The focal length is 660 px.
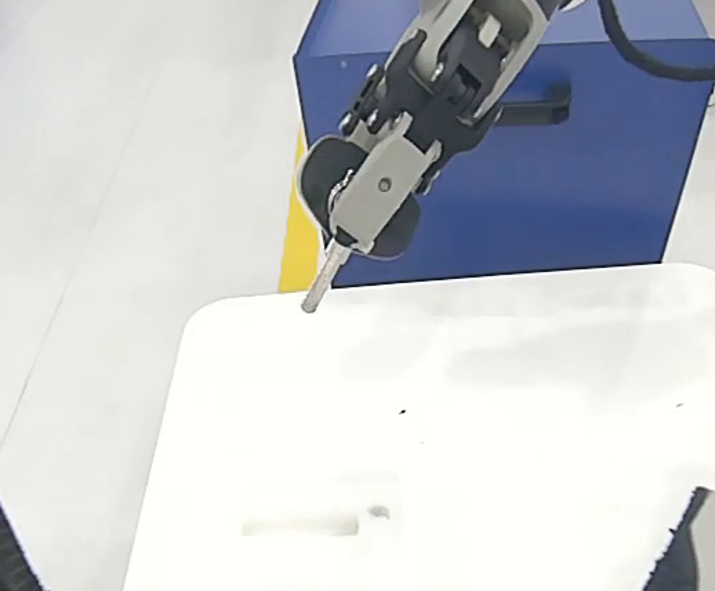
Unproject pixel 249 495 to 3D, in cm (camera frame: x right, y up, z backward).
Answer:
(-9.2, -16.5, -53.8)

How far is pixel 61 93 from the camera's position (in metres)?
2.811

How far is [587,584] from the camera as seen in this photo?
0.477m

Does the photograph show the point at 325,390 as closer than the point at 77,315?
Yes

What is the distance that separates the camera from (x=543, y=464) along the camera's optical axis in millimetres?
570

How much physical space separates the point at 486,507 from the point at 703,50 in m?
0.466

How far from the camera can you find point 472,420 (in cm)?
61.6

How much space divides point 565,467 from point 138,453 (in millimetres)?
1054

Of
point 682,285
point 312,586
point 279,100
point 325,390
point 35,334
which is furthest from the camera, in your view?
point 279,100

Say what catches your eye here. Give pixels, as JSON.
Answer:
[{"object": "blue cabinet", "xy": [496, 134]}]

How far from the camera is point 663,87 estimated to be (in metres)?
0.689

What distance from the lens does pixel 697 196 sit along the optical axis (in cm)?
189.0

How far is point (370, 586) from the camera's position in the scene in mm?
461

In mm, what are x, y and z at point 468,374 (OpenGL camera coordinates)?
(111, -78, -663)

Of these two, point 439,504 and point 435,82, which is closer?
point 435,82

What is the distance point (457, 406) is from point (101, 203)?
180.9 cm

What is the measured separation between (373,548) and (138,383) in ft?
3.850

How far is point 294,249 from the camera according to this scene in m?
1.872
